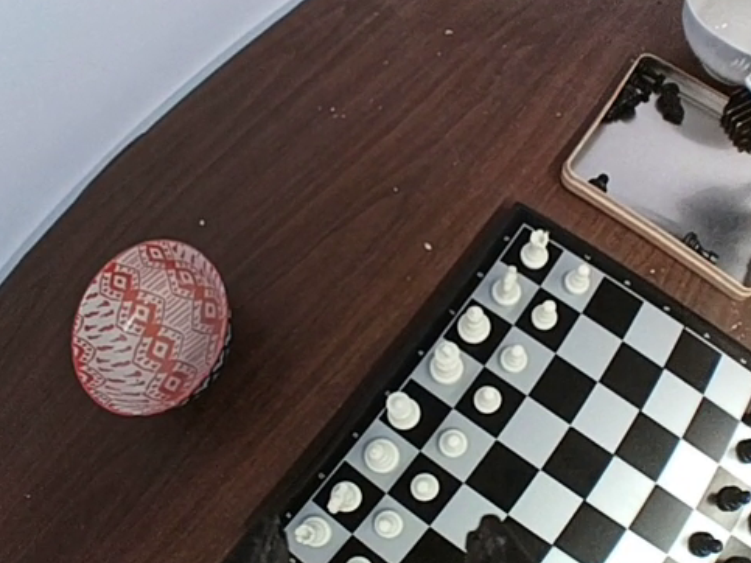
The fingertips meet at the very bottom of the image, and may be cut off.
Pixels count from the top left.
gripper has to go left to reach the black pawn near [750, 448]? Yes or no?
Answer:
No.
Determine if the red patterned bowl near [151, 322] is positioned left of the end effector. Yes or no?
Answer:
Yes.
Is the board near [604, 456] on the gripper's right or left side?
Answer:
right
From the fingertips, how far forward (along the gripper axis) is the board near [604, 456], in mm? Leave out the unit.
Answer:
140
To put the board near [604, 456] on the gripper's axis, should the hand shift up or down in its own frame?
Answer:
down
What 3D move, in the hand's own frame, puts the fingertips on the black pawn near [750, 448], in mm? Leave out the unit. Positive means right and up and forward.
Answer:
[228, -115, 121]
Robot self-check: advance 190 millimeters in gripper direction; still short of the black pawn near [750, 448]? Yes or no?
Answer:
No.
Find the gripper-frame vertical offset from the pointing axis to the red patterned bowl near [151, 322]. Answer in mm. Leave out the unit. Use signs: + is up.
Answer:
-96
